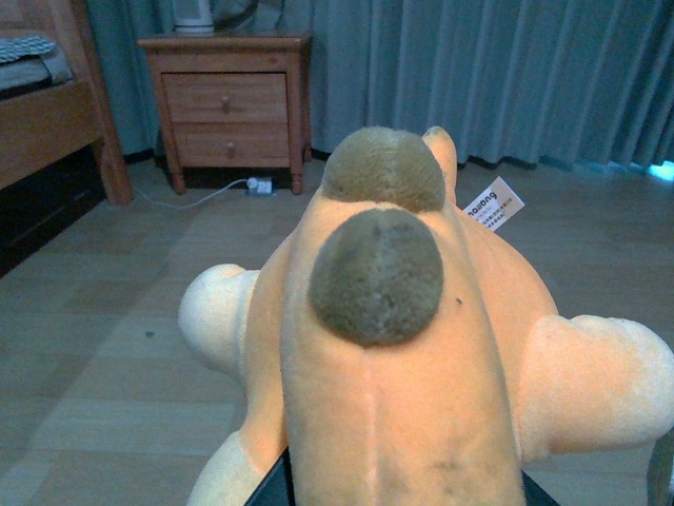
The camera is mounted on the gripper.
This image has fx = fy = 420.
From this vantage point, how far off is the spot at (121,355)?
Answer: Roughly 82.7 cm.
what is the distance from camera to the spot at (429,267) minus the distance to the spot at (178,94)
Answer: Roughly -122.9 cm.
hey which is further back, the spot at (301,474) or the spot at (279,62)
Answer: The spot at (279,62).
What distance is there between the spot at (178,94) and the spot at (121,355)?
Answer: Roughly 85.0 cm.
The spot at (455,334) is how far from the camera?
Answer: Roughly 7.2 cm.
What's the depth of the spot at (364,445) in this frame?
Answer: Roughly 6.4 cm.
